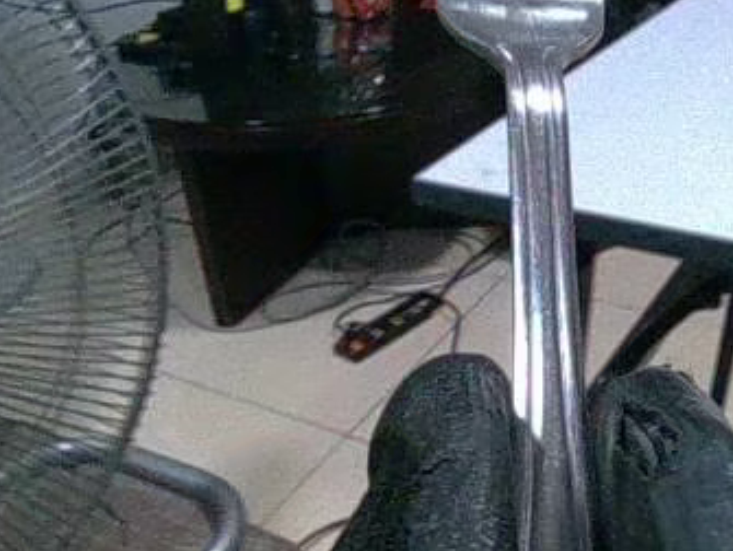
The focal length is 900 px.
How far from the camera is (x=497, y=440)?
0.08 metres

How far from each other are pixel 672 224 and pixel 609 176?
0.07 meters

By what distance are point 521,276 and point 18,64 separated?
39.1cm

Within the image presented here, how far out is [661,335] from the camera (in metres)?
0.64

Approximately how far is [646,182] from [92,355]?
1.051ft

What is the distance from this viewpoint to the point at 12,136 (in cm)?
45.3

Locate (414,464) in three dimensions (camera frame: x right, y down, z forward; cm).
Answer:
(0.4, 1.6, 7.4)

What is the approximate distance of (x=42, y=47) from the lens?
444 millimetres

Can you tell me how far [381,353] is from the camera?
4.541ft

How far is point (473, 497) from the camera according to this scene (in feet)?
0.22

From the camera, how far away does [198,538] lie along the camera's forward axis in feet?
2.05

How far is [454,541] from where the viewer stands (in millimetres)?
63

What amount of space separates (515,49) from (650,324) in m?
0.56

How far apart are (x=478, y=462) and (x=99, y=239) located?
0.45 metres

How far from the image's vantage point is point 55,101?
1.493ft

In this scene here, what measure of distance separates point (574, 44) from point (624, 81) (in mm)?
538

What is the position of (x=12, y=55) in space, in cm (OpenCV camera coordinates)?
(-16.1, -10.0, 44.0)

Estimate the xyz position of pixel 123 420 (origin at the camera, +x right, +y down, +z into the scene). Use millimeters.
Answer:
(-141, 87, 543)
